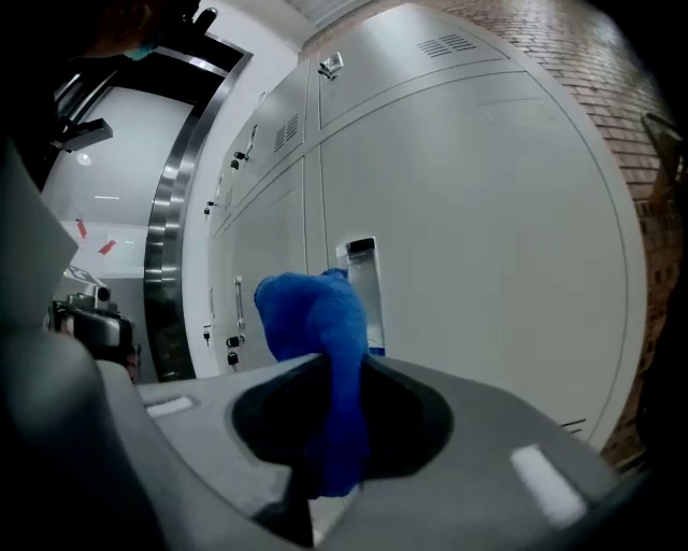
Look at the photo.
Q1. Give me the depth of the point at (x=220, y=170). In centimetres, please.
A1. 53.8

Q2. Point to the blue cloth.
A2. (x=323, y=344)

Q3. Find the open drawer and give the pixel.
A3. Not in the image

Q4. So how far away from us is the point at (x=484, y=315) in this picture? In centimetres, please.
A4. 9.0

